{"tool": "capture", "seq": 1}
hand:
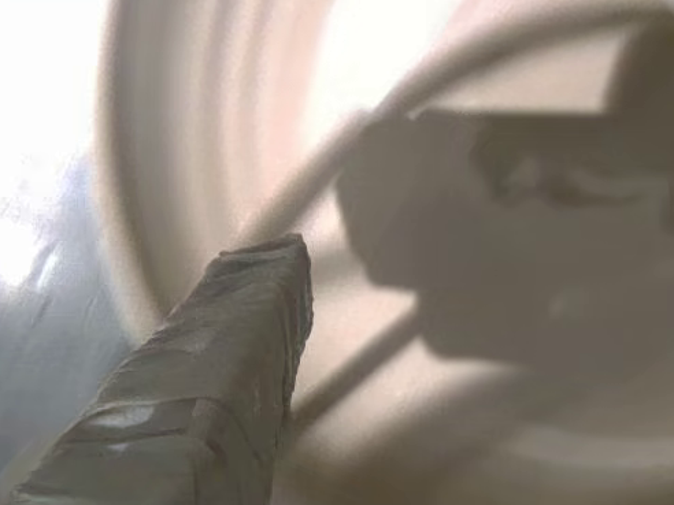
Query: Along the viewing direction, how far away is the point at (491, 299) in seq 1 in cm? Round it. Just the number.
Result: 19
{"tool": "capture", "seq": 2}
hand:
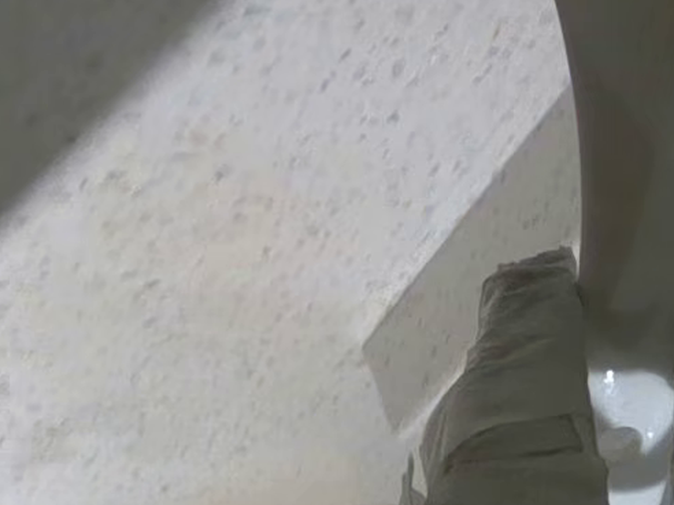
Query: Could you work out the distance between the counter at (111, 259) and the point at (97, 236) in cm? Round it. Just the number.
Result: 1
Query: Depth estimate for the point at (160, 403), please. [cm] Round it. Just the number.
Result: 33
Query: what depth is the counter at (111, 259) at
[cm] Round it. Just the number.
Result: 26
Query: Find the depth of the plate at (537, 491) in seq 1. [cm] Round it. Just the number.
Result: 19
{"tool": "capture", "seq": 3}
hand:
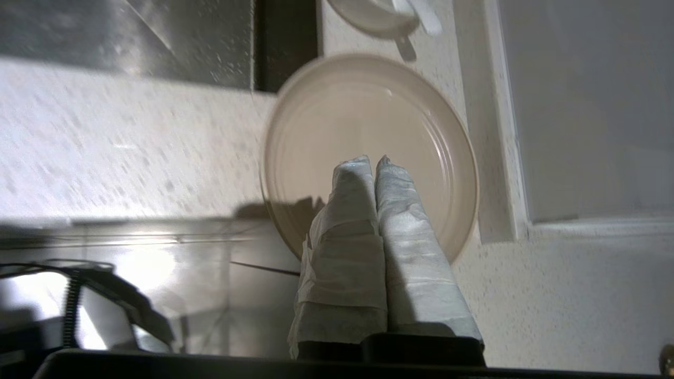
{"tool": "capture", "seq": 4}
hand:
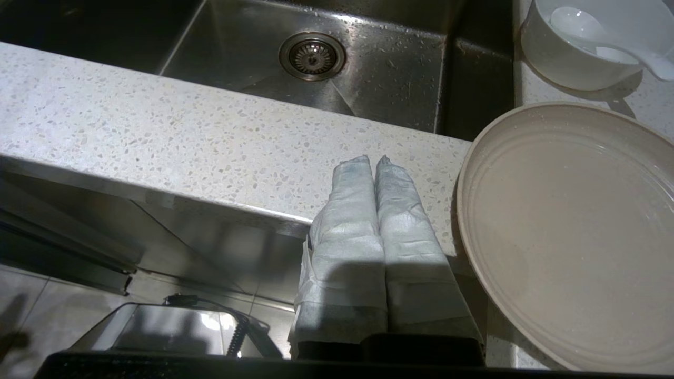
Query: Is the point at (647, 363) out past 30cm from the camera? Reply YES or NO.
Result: NO.
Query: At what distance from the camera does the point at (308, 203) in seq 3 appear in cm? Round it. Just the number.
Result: 27
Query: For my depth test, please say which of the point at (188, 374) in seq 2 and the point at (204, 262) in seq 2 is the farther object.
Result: point at (188, 374) in seq 2
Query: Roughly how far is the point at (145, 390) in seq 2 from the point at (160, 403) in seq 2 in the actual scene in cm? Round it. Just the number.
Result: 1
